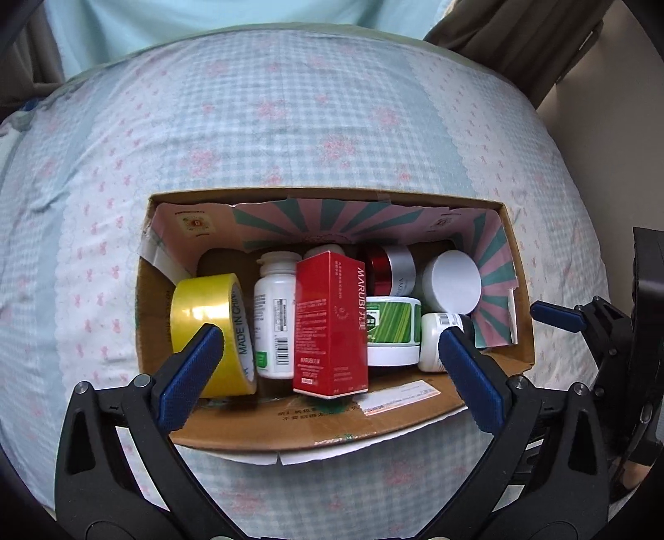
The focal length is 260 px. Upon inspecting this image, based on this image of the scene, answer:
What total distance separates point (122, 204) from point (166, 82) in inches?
9.57

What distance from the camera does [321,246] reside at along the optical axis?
0.833ft

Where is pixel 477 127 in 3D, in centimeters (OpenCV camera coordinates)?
(27.4, -24.0, 38.5)

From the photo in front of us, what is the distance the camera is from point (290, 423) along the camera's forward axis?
0.488 ft

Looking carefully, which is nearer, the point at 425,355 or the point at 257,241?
the point at 425,355

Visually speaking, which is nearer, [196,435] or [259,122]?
[196,435]

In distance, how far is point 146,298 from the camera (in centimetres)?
13.6

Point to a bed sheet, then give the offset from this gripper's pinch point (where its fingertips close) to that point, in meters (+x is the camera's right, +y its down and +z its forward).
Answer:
[290,124], offset (-0.055, -0.205, 0.172)

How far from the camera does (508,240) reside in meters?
0.205

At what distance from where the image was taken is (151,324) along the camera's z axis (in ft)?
0.447

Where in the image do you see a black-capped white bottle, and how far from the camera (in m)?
(431, 344), 0.194 m

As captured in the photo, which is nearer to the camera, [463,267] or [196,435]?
[196,435]

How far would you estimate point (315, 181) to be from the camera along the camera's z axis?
0.936 ft

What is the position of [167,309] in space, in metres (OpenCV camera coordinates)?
(-0.124, 0.042, 0.160)

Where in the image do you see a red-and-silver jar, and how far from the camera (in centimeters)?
(392, 270), 22.0 centimeters

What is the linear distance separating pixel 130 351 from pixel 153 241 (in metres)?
0.147

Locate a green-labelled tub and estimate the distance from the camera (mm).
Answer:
(392, 327), 188 mm

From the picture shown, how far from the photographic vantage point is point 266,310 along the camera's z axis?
7.71 inches

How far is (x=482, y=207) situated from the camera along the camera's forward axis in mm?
214

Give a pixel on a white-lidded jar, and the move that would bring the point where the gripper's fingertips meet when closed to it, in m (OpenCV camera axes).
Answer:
[452,283], offset (0.120, -0.006, 0.104)

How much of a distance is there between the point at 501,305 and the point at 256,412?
24.7 cm

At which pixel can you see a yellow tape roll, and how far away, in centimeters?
(203, 307), 14.4 centimeters

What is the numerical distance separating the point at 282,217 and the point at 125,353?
22.5 centimetres
